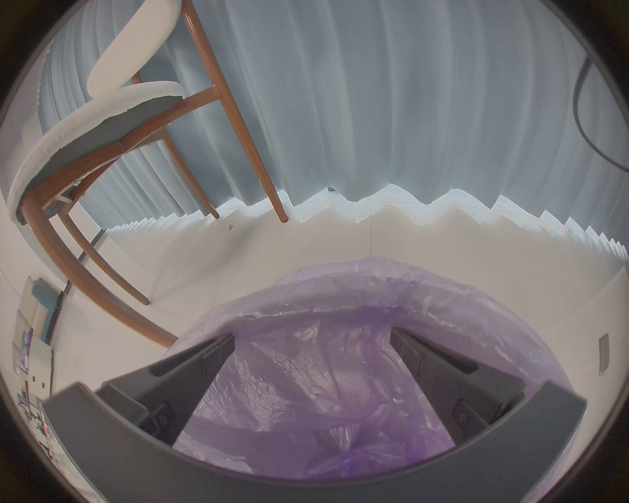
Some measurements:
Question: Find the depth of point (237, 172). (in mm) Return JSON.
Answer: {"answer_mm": 496}

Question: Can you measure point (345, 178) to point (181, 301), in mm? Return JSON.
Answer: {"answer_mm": 576}

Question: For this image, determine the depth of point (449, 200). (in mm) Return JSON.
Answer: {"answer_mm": 439}

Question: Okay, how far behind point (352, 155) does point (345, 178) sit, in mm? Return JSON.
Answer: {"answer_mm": 71}

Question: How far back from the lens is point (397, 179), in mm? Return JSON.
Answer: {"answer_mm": 441}

